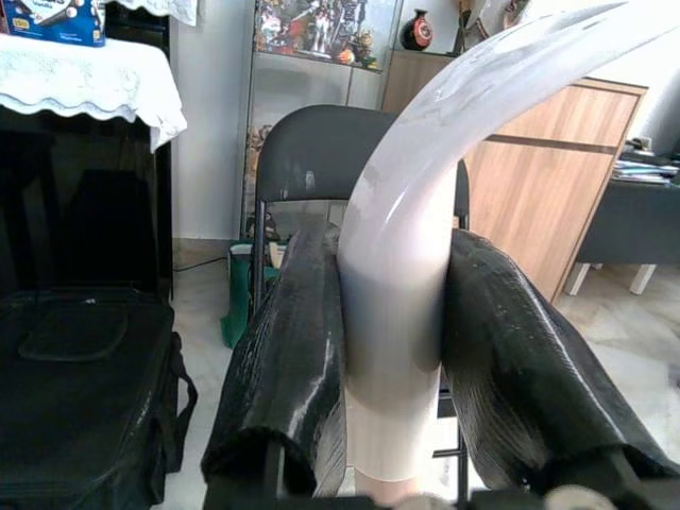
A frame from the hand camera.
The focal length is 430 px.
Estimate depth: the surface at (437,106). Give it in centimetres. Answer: About 6.3cm.
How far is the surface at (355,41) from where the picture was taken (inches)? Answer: About 47.8in.
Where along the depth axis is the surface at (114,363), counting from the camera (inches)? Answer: About 32.2in.
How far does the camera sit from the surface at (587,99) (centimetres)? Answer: About 114.4cm.
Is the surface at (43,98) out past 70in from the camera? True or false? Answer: False.
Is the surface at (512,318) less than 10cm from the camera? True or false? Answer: True.
